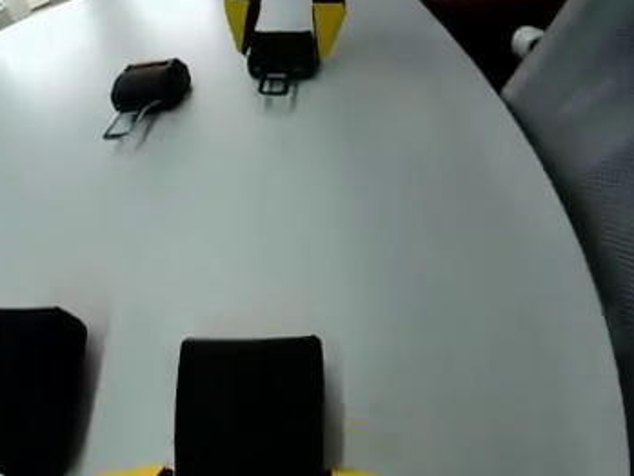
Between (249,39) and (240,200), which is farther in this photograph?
(249,39)

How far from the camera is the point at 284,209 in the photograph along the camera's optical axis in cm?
20.3

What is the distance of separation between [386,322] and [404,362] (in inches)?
0.79

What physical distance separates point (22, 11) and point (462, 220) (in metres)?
4.592

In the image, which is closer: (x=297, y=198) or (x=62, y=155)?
(x=297, y=198)

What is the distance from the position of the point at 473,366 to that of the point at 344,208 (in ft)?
0.338

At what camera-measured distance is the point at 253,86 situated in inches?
10.81

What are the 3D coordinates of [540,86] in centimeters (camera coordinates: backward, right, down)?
(-24.7, 17.7, -12.0)

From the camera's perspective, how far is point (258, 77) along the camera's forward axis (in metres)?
0.268

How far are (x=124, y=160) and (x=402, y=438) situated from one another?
227mm

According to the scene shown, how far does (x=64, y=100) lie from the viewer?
281 millimetres

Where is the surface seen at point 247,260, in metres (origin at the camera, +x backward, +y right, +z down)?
(-0.184, -0.033, 0.011)

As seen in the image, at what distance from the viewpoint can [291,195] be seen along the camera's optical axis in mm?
210

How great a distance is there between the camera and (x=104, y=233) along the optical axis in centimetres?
19.3

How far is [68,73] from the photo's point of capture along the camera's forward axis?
316 millimetres

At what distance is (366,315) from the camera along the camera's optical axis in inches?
6.71

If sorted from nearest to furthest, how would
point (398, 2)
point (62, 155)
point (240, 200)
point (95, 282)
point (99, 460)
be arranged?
point (99, 460) < point (95, 282) < point (240, 200) < point (62, 155) < point (398, 2)

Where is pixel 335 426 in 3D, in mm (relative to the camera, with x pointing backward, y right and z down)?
(-141, 10, 74)

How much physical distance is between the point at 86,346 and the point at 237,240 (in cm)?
9.2

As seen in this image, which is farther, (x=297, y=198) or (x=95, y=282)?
(x=297, y=198)

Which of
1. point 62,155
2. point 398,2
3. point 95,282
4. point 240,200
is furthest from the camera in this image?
point 398,2

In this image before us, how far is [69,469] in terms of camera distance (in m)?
0.119

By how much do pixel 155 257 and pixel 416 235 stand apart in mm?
136
